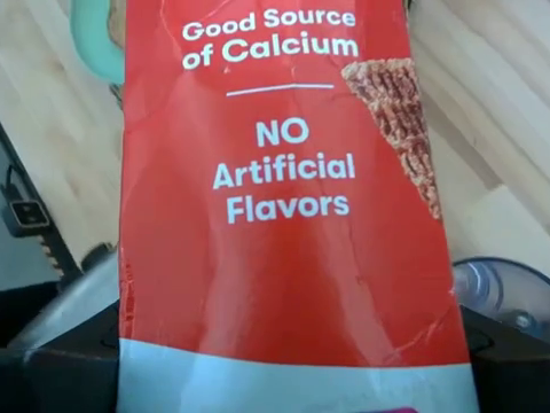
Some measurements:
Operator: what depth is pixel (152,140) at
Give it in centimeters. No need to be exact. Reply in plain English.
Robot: Pixel (152,140) sits 7 cm from the camera.
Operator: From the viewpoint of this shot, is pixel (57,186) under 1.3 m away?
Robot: yes
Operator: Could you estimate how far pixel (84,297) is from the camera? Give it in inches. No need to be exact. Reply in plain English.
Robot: In camera coordinates, pixel (84,297) has a depth of 10 in.
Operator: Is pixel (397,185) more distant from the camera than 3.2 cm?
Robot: yes
